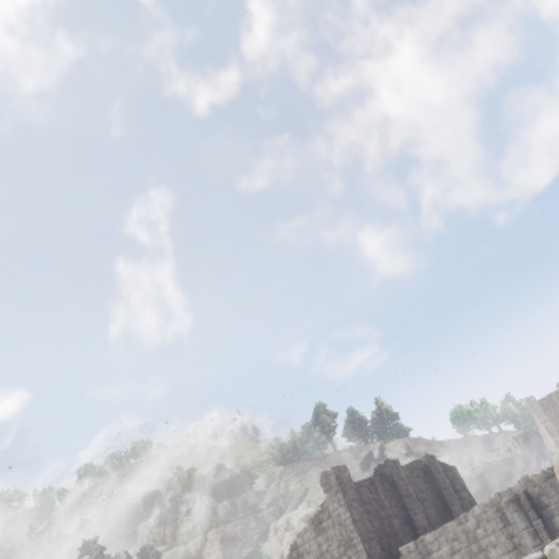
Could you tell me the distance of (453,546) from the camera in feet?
87.8

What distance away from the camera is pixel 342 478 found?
3283cm

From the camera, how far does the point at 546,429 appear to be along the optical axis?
78.5 m

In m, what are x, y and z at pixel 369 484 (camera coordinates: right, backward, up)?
(5.49, -34.38, -12.04)

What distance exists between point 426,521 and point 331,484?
705cm

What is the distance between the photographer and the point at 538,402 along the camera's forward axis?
3152 inches

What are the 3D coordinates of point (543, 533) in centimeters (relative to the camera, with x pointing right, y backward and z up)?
(1081, -2347, -1012)

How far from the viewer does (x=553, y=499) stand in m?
23.6

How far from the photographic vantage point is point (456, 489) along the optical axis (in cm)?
3948

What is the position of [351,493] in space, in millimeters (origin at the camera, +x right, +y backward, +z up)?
(4141, -32539, -11836)

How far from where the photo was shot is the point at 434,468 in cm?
3871

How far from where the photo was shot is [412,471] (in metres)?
37.7

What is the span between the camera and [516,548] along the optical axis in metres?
24.6
